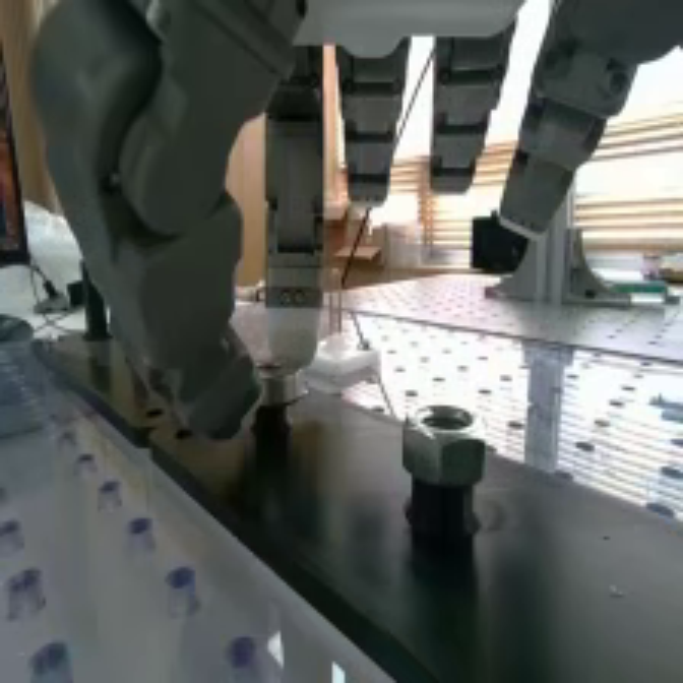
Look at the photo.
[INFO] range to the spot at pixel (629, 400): 186 mm
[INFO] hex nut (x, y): (443, 446)
